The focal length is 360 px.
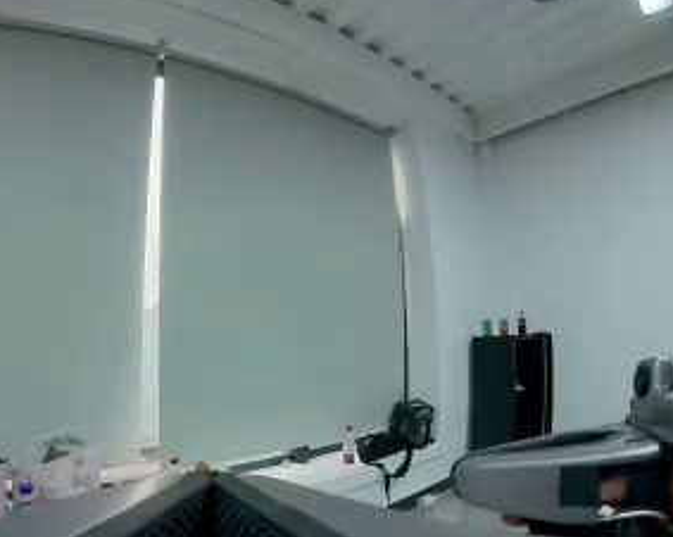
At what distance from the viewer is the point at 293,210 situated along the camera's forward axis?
2005 millimetres

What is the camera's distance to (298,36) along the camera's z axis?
1.902 meters

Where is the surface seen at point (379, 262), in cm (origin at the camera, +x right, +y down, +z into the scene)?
(28.2, -3.9, 246.7)

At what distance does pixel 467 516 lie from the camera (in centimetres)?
194.6

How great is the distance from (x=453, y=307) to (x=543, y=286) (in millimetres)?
911

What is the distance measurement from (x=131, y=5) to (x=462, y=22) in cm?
193.7

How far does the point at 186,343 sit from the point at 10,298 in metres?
0.764

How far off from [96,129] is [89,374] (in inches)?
43.37

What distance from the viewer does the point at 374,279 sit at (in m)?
2.404

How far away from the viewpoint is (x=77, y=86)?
1275mm

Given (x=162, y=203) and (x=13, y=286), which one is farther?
(x=162, y=203)

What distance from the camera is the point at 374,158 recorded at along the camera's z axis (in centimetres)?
263.8

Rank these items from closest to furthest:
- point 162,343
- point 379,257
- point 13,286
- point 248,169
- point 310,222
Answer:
1. point 13,286
2. point 162,343
3. point 248,169
4. point 310,222
5. point 379,257

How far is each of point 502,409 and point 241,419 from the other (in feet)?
5.887

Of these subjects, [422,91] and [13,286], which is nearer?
[13,286]

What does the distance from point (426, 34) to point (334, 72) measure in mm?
680

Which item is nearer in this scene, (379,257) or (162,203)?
(162,203)

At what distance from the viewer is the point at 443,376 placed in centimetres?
240.8

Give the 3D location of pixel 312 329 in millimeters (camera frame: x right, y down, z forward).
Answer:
(-121, 329, 1967)

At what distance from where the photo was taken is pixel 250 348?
1.669 metres

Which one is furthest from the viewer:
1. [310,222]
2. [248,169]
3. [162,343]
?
[310,222]

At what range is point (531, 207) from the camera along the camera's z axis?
3028mm

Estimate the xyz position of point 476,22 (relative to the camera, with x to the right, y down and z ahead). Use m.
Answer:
(0.972, -1.526, 2.151)
